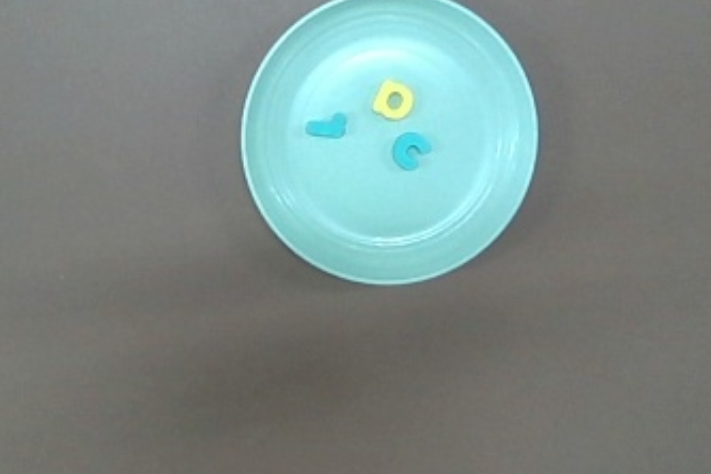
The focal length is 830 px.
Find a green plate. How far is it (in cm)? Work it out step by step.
Position in the image: (389, 131)
Endpoints: (242, 136), (536, 136)
Size in pixels = 536 − 242 = 294 px
Physical size ≈ 19.7 cm
Distance from the camera = focal length × physical size / size in pixels = 830 × 19.7 / 294 = 55.6 cm
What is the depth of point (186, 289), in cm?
58.7
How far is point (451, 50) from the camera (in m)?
0.558
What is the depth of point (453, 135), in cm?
56.9
